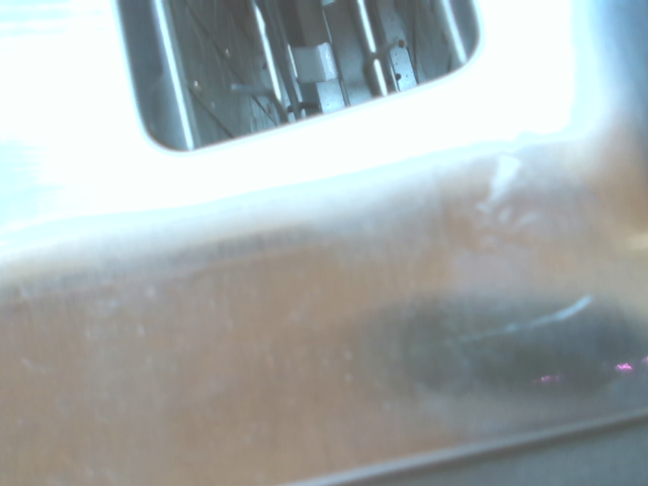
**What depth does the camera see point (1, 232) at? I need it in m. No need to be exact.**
0.07 meters

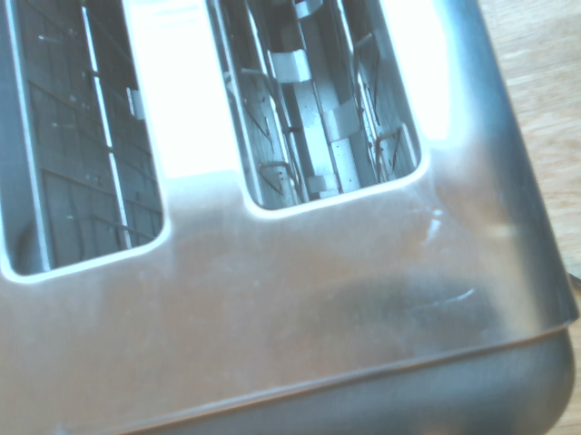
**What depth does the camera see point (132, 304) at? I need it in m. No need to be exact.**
0.12 meters

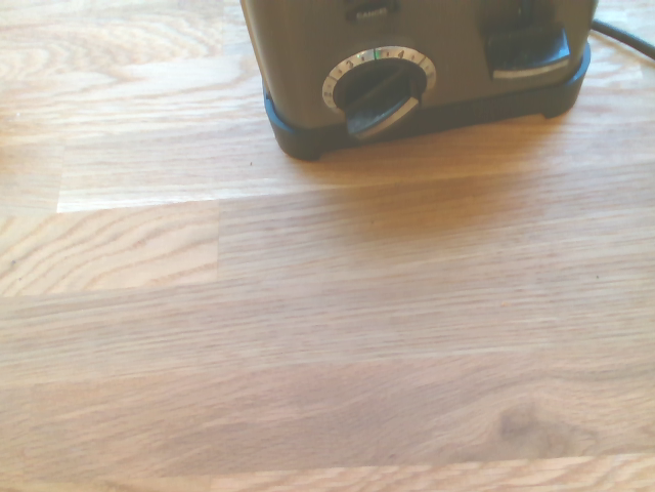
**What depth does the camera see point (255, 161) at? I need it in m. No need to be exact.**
0.37 meters

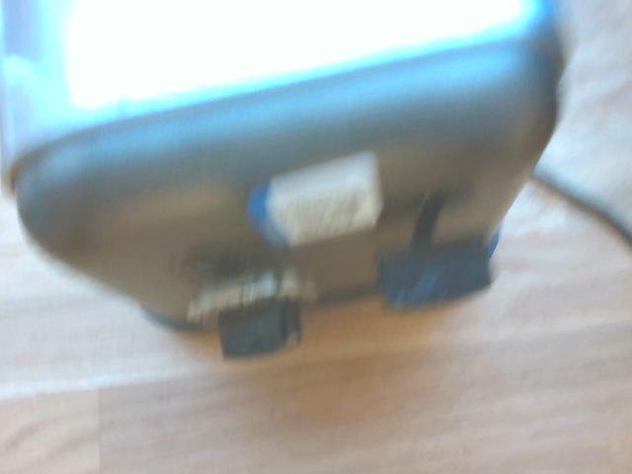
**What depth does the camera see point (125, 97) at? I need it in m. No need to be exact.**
0.15 meters

